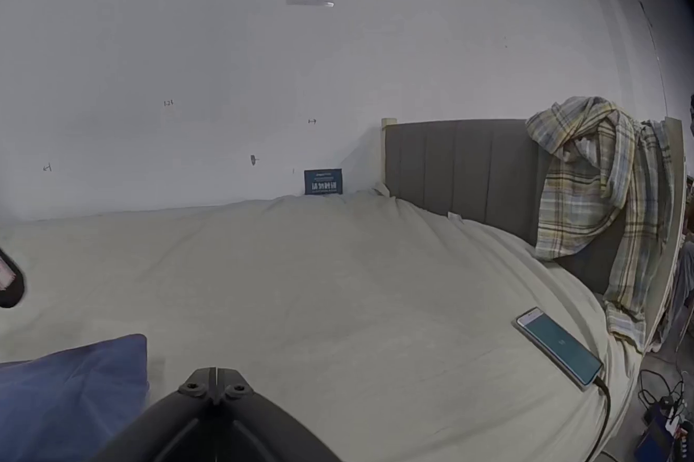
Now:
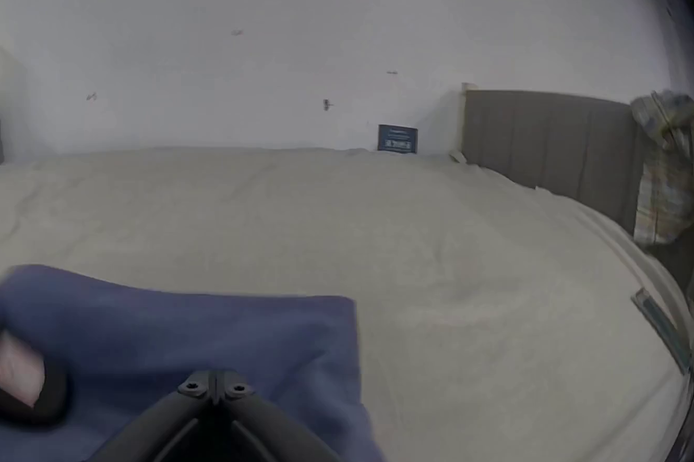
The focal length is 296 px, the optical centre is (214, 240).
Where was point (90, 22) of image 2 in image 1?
[40, 98]
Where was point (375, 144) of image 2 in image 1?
[302, 189]
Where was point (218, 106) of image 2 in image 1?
[156, 171]
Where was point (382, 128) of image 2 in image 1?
[307, 173]
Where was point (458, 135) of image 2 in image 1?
[381, 169]
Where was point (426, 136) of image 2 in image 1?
[350, 174]
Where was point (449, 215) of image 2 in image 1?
[323, 268]
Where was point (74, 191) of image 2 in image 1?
[34, 271]
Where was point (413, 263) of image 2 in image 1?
[258, 322]
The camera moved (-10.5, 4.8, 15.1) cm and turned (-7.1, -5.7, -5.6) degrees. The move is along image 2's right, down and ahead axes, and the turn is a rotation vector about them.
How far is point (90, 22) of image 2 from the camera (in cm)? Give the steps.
Same point in image 1: (40, 98)
Lens distortion: too large to triangulate
Estimated depth ≈ 98.9 cm
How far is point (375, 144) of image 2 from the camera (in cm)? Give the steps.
Same point in image 1: (302, 189)
Lens distortion: too large to triangulate
Estimated depth ≈ 102.0 cm
